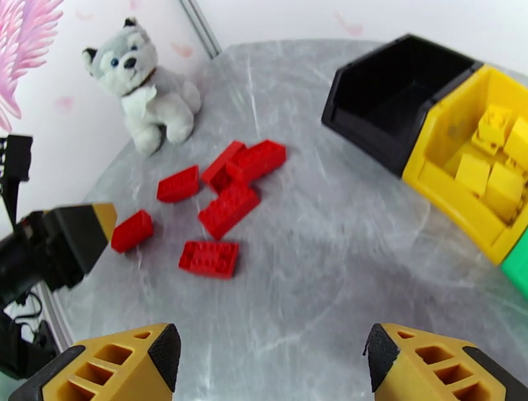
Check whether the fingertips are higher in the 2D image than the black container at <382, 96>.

No

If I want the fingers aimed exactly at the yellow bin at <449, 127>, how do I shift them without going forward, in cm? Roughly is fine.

16 cm right / 5 cm up

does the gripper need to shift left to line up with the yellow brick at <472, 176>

No

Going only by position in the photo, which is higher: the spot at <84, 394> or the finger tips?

The finger tips

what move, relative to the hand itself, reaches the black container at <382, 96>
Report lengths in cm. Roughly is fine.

14 cm right / 6 cm up / 29 cm forward

